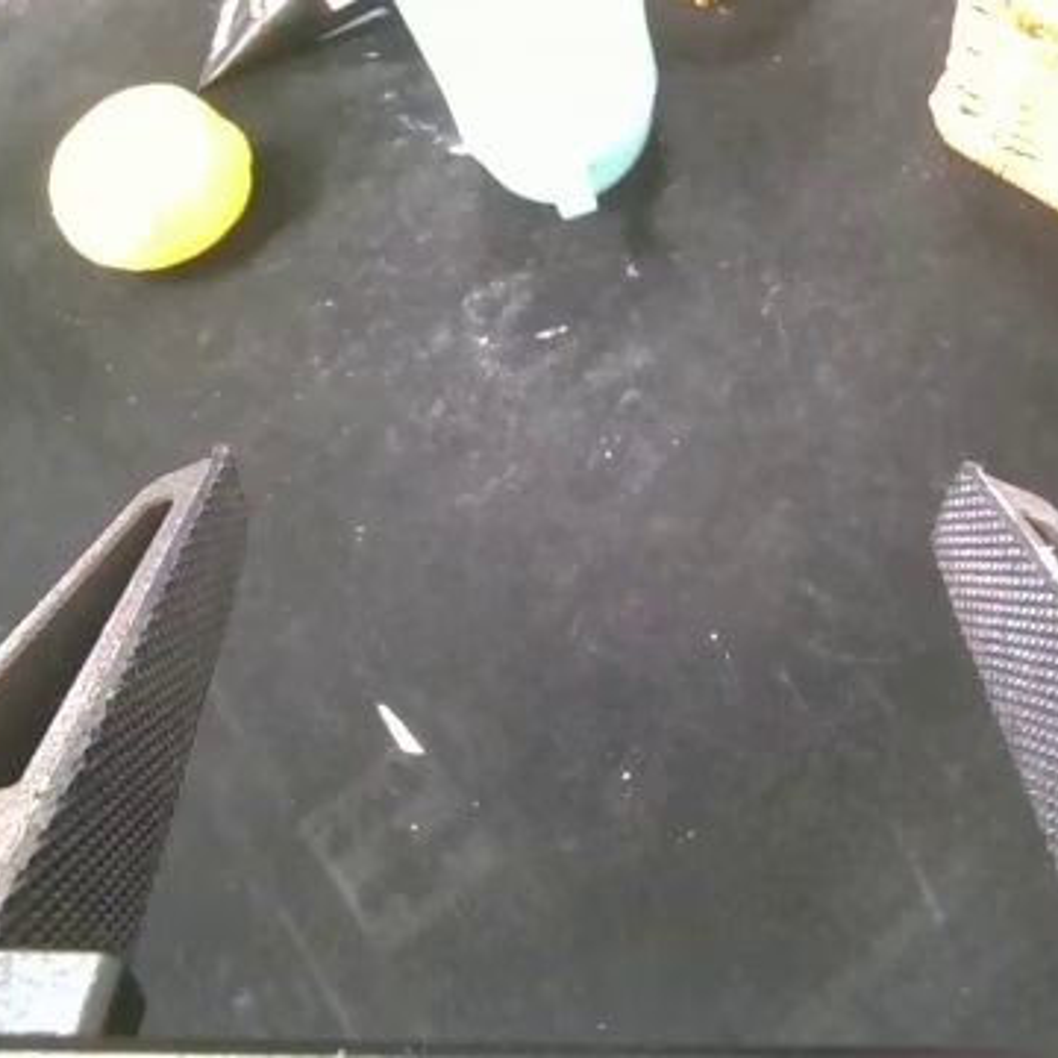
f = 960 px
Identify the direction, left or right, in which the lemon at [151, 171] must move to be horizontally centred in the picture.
right
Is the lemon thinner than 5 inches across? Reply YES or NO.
YES
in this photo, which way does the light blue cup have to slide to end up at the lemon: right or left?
left
